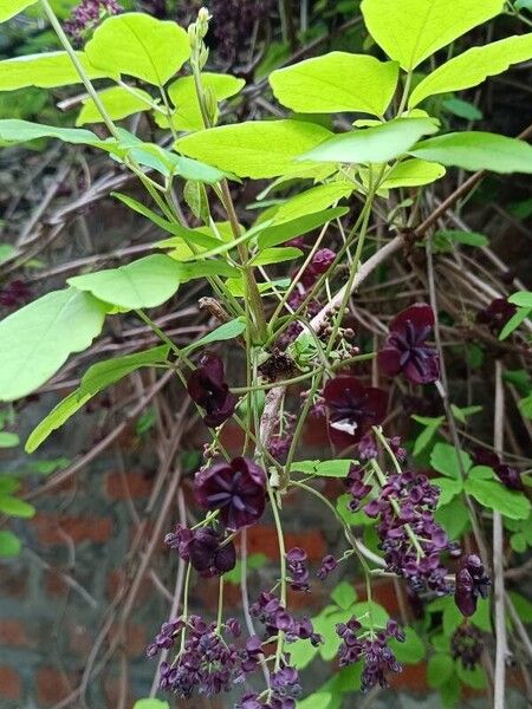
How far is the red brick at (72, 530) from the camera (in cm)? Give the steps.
Opposite edges: (32, 524), (112, 524)
True size ≈ 17.4 cm
Size in pixels = 112 - 32 = 80 px
Focal length ≈ 740 px
Distance = focal length * true size / size in pixels = 740 * 17.4 / 80 = 160.9 cm
